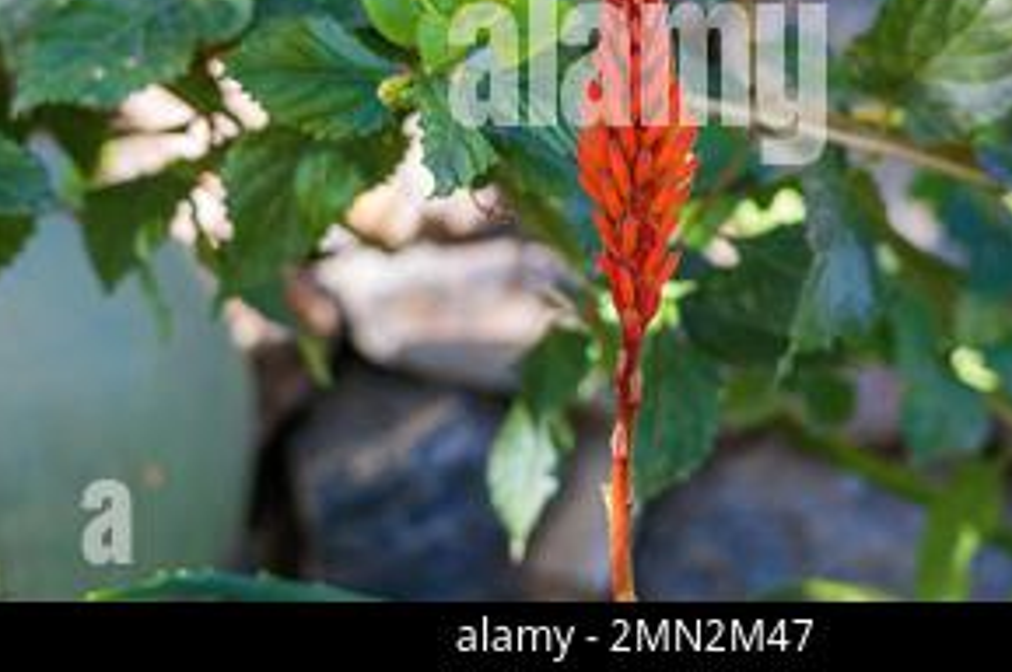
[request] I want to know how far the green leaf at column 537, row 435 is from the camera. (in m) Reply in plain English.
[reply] Looking through the camera, the green leaf at column 537, row 435 is about 2.06 metres away.
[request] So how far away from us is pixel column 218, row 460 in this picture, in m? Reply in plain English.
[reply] Pixel column 218, row 460 sits 2.37 metres from the camera.
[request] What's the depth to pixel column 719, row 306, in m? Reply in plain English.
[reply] The camera sees pixel column 719, row 306 at a depth of 1.94 metres.
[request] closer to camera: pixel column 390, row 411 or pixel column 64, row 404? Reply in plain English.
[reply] Measured from the camera, the closer of pixel column 390, row 411 and pixel column 64, row 404 is pixel column 64, row 404.
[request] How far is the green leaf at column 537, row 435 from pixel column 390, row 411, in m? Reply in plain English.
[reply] The green leaf at column 537, row 435 and pixel column 390, row 411 sit about 0.74 metres from each other.
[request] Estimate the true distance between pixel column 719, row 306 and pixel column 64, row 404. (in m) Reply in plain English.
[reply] The direct distance between pixel column 719, row 306 and pixel column 64, row 404 works out to 0.46 metres.
